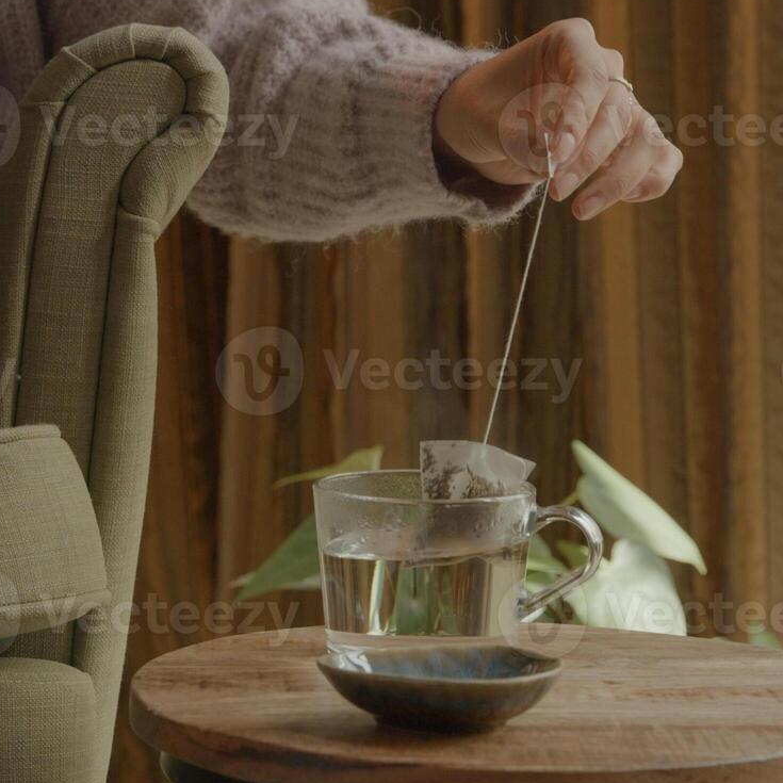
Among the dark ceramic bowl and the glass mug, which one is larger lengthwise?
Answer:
The glass mug, at its longest.
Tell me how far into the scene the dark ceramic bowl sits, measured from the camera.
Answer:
Approximately 33.2 in.
